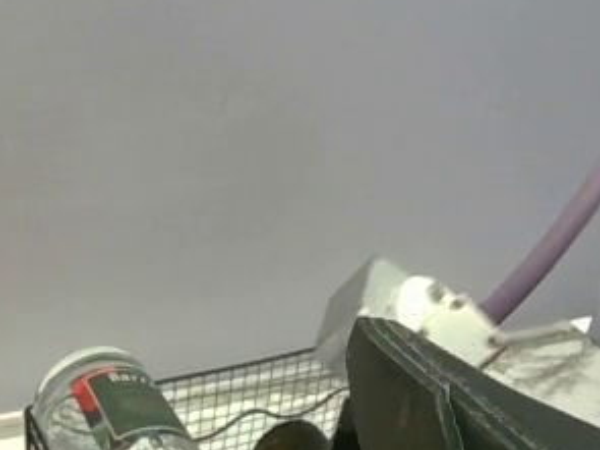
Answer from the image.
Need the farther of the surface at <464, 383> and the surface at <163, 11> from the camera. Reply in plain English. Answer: The surface at <163, 11> is the more distant one.
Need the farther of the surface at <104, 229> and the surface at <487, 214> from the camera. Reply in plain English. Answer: The surface at <487, 214> is the more distant one.
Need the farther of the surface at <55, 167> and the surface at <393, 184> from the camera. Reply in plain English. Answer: The surface at <393, 184> is the more distant one.
